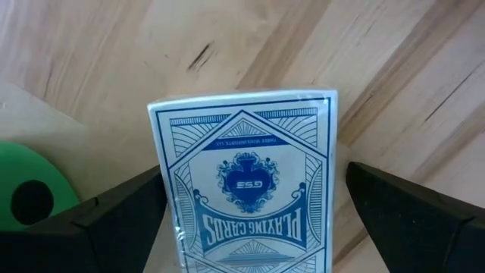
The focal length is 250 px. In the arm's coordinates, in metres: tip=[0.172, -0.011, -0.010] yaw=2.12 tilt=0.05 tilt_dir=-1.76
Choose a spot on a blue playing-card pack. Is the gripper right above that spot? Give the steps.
Blue playing-card pack: pixel (246, 182)
Spot straight below the gripper: (265, 177)
Error right in the picture ≈ -0.008 m
Error up in the picture ≈ 0.006 m, after correcting for the viewing angle (in raw pixels, the point is below the landing spot)
Picture right, in the arm's axes = (cos(yaw), sin(yaw)) = (cos(2.12), sin(2.12)) = (-0.522, 0.853)
Picture up, in the arm's axes = (-sin(yaw), cos(yaw)) = (-0.853, -0.522)
Move = error right × picture right + error up × picture up = -0.008 × (-0.522, 0.853) + 0.006 × (-0.853, -0.522) = (-0.001, -0.010) m
Goal = tip + move = (0.172, -0.011) + (-0.001, -0.010) = (0.171, -0.021) m
Distance to move = √((-0.001)² + (-0.010)²) = 0.010 m
Lined up (within 0.02 m)? 0.010 < 0.02, so yes
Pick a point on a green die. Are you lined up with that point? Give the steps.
Green die: pixel (30, 189)
Spot straight below the gripper: (265, 177)
Error right in the picture ≈ -0.091 m
Error up in the picture ≈ 0.002 m
Picture right, in the arm's axes = (cos(yaw), sin(yaw)) = (cos(2.12), sin(2.12)) = (-0.522, 0.853)
Picture up, in the arm's axes = (-sin(yaw), cos(yaw)) = (-0.853, -0.522)
Move = error right × picture right + error up × picture up = -0.091 × (-0.522, 0.853) + 0.002 × (-0.853, -0.522) = (0.046, -0.079) m
Goal = tip + move = (0.172, -0.011) + (0.046, -0.079) = (0.218, -0.090) m
Distance to move = √(0.046² + (-0.079)²) = 0.091 m
Lined up (within 0.02 m)? 0.091 ≥ 0.02, so no
